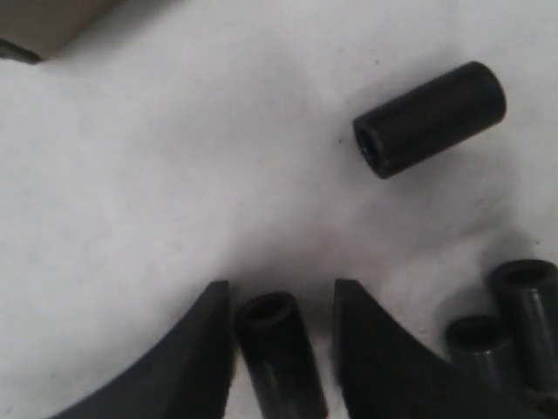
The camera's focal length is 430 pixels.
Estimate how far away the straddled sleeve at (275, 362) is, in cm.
10.9
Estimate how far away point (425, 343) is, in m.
0.13
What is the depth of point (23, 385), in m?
0.11
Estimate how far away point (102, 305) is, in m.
0.11
